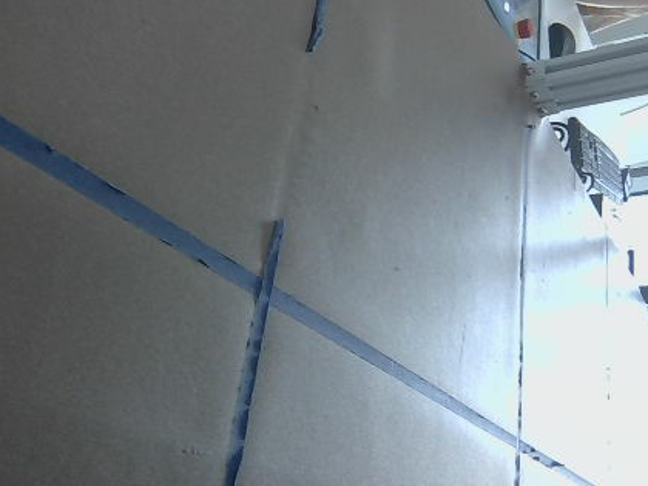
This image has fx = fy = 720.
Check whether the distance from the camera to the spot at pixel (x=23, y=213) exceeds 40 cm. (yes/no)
no
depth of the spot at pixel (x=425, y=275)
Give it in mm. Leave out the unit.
522
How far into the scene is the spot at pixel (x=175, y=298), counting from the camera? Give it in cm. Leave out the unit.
30.0
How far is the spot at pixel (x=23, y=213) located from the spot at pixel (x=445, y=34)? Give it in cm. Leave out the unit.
45.1
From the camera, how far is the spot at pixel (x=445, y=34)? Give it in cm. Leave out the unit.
60.9
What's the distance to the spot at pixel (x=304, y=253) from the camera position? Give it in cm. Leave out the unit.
38.9
